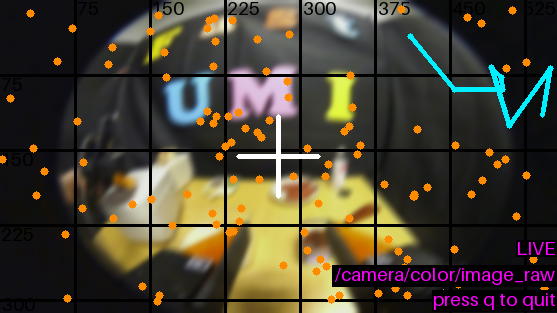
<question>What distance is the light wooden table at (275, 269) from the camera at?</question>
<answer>I'd say 10.5 inches.</answer>
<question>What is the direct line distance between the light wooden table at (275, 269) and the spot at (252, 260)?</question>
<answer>Close to 2.5 inches.</answer>
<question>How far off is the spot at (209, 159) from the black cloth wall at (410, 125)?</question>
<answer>Somewhere around 45.2 inches.</answer>
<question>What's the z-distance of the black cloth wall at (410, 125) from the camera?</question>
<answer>23.6 inches or so.</answer>
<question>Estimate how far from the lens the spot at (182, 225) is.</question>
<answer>The camera is 14.7 inches from the spot at (182, 225).</answer>
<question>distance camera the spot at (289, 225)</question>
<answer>16.7 inches, roughly.</answer>
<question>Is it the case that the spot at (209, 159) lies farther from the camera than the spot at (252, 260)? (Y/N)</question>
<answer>Y.</answer>
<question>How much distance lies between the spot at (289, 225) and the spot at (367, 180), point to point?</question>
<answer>Around 28.8 inches, point to point.</answer>
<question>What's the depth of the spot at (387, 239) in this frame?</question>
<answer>It's roughly 11.4 inches from the lens.</answer>
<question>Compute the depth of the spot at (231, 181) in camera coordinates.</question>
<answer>It's 27.9 inches away.</answer>
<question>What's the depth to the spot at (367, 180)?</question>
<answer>35.1 inches from the camera.</answer>
